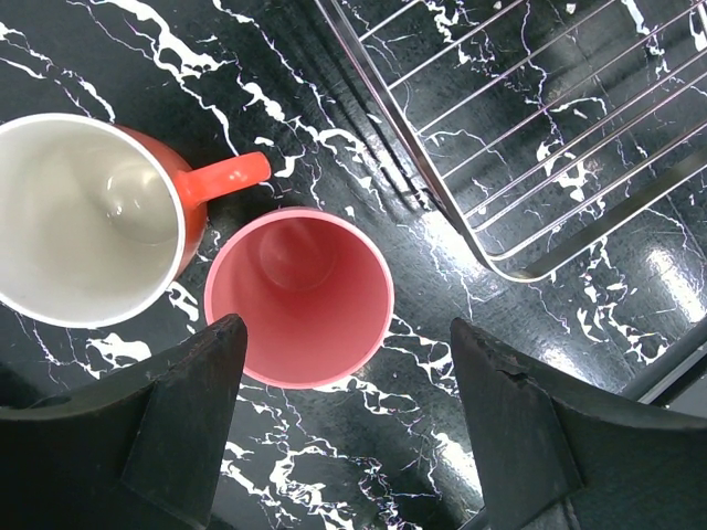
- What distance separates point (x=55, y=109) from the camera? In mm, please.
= 242
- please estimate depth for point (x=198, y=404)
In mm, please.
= 101
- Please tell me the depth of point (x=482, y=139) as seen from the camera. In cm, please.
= 28.1
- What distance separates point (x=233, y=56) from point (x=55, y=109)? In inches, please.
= 4.1
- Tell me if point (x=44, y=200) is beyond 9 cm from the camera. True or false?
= true
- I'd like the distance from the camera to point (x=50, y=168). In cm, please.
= 19.2
